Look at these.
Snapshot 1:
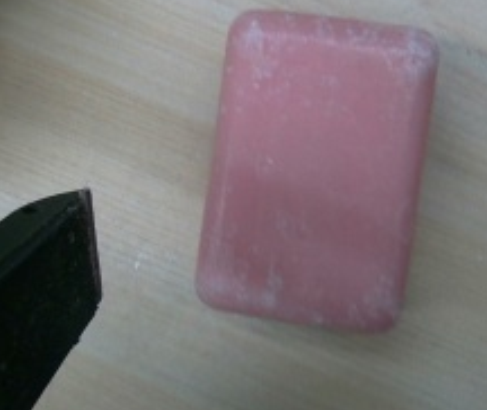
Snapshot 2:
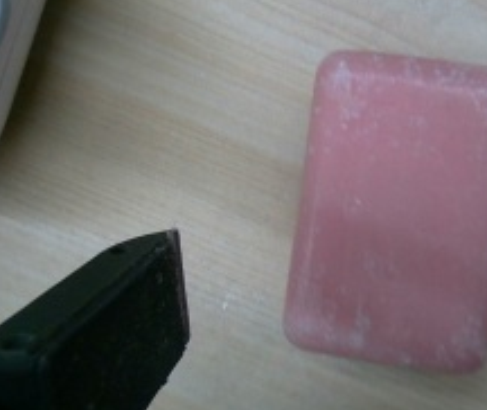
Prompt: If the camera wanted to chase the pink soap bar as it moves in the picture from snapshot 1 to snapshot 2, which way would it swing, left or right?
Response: Right

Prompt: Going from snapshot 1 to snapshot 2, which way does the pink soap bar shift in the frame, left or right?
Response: Right

